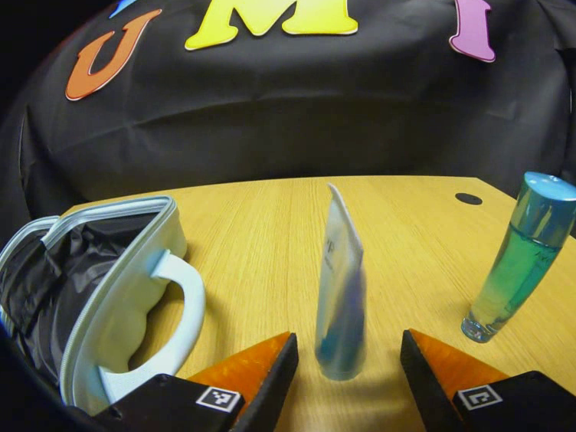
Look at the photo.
(1) Tell me the distance from the viewpoint to the spot at pixel [492, 129]. Answer in a sentence.
Solution: It's 392 mm away.
(2) The spot at pixel [390, 158] vs the spot at pixel [246, 320]: is the first one nearer the camera? True or false?
Solution: False
(3) Work out which of the spot at pixel [493, 129] and the spot at pixel [472, 276] is closer to the camera. Tell me briefly.
Solution: the spot at pixel [472, 276]
(4) What is the true 3D distance from the spot at pixel [390, 158] to the spot at pixel [246, 320]? Answer in a sentence.
Solution: The distance is about 447 mm.
(5) The spot at pixel [374, 154] vs the spot at pixel [384, 332]: is the first one farther from the camera? True or false?
Solution: True
(6) Length of the straight line joining the spot at pixel [472, 276] and the spot at pixel [493, 129]? Tell me briefly.
Solution: 482 mm or so.
